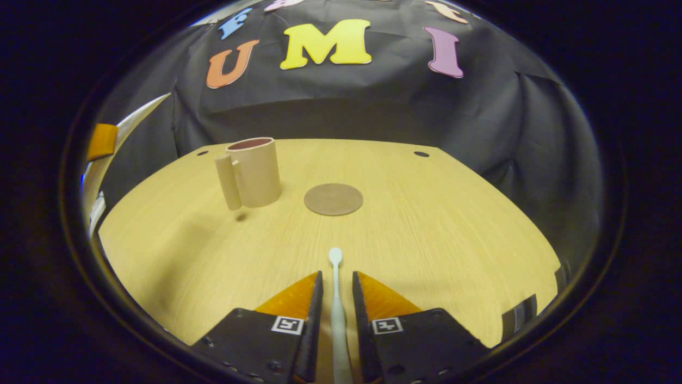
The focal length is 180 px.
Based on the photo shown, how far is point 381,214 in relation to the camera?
274mm

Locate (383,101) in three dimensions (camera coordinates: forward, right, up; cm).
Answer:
(59.1, 16.8, 40.6)

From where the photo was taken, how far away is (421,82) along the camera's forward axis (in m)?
0.502

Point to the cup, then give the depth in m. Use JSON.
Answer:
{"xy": [255, 172], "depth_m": 0.232}

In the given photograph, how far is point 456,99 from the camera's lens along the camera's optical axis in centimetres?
50.4

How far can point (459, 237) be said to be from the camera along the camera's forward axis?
8.51 inches

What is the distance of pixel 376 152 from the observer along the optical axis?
55.4 cm

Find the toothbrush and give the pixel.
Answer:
(336,289)

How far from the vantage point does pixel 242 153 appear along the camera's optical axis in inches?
8.11

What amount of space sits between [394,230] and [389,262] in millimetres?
66

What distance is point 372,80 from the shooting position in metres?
0.540

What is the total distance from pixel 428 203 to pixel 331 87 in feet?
1.979

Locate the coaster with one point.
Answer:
(333,199)

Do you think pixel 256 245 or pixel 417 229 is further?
pixel 417 229

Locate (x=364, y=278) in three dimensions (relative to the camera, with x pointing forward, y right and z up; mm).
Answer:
(125, 19, -79)

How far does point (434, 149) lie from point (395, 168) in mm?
369

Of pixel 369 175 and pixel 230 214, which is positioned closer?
pixel 230 214

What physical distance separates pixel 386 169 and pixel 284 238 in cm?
32.5

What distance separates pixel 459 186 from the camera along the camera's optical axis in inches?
14.65

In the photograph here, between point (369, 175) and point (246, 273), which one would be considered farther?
point (369, 175)
